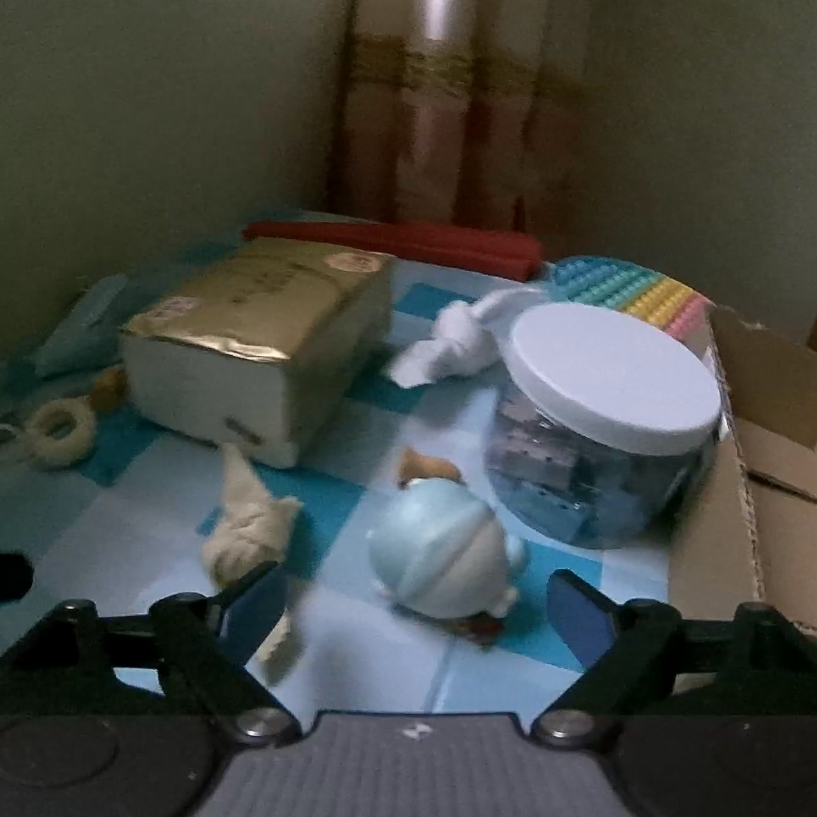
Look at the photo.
Prompt: To drag the cream knotted cloth toy at <245, 527> away from the pale blue round squishy toy at <435, 554>, should I pull it rightward in the picture?
Response: no

Prompt: To get rid of the cream knotted cloth toy at <245, 527> with a single half-width crop, which side should I cut away, left or right?
Response: left

